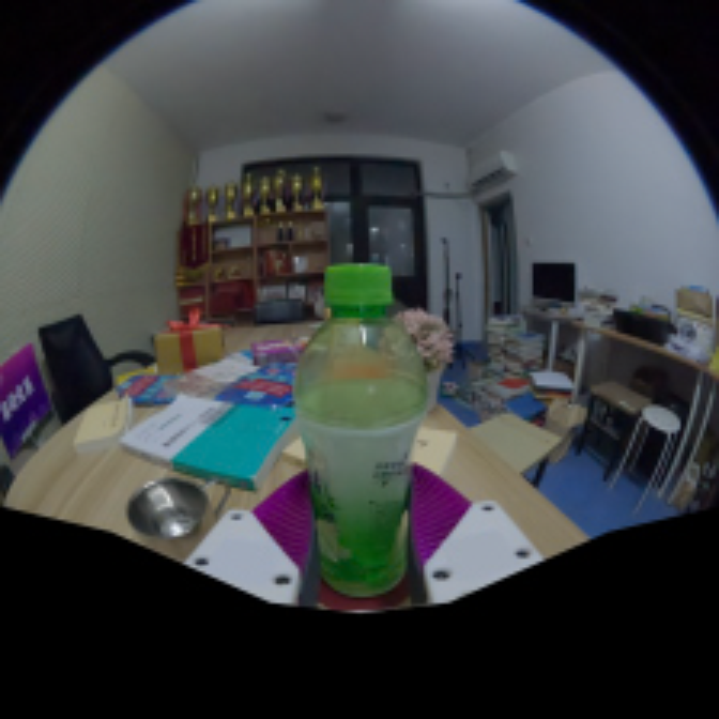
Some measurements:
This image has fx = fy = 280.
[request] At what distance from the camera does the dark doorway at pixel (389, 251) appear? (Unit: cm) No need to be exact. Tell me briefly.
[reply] 319 cm from the camera.
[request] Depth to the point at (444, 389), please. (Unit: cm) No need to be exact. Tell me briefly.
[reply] 235 cm.
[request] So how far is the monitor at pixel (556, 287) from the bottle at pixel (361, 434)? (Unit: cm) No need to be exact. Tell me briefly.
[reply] Around 258 cm.
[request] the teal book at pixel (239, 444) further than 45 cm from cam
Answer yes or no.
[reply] No
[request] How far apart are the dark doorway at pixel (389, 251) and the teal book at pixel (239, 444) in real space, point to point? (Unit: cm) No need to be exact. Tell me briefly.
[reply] roughly 322 cm
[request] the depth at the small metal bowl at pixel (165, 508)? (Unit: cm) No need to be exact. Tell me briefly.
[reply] I'd estimate 17 cm.
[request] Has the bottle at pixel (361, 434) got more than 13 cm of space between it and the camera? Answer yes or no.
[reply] No
